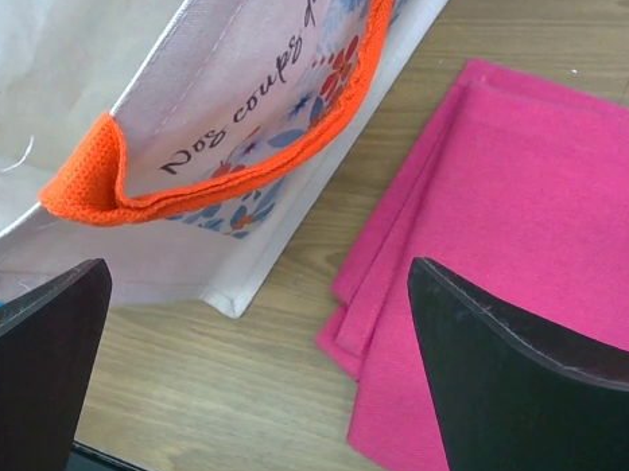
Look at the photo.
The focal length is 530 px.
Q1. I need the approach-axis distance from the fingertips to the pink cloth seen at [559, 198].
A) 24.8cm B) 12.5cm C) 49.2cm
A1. B

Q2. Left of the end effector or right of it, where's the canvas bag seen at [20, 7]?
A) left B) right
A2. A

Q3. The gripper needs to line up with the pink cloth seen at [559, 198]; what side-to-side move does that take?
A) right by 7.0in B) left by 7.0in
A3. A

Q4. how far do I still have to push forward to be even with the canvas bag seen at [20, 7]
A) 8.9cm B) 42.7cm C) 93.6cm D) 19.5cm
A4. D

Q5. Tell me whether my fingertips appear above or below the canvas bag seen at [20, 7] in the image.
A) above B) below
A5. B

